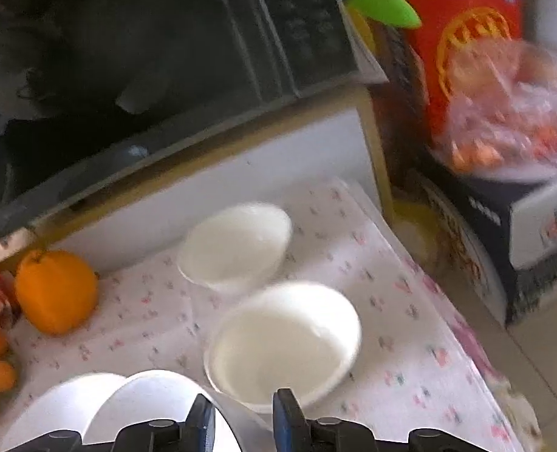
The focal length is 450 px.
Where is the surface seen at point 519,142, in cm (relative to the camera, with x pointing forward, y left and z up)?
(54.8, -32.4, 12.3)

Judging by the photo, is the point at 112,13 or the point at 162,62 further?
the point at 162,62

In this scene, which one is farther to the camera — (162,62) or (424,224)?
(424,224)

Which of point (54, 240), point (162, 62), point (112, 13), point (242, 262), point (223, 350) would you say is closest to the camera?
point (223, 350)

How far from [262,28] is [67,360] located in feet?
1.29

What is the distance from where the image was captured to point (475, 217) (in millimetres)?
615

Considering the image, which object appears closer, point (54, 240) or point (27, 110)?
point (27, 110)

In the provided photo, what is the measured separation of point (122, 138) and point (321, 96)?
0.24m

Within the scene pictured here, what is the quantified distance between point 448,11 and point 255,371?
20.88 inches

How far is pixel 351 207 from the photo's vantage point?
480 millimetres

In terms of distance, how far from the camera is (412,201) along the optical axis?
78.0cm

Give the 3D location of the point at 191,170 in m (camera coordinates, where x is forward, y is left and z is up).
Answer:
(0.525, 0.100, 0.066)

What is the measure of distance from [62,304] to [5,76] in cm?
24.7

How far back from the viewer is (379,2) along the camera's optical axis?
0.47m

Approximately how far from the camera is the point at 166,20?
392mm

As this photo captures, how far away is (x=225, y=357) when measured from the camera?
13.30 inches

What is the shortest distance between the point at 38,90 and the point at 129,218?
198 millimetres

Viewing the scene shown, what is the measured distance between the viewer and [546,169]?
559 mm

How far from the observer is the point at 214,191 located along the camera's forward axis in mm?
544

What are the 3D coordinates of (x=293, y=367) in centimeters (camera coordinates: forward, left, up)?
(34.7, -1.2, -11.2)

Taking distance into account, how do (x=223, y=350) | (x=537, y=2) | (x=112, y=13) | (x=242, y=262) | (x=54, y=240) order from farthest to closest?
(x=537, y=2) → (x=54, y=240) → (x=242, y=262) → (x=112, y=13) → (x=223, y=350)

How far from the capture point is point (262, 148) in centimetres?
53.4

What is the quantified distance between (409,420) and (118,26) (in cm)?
41.1
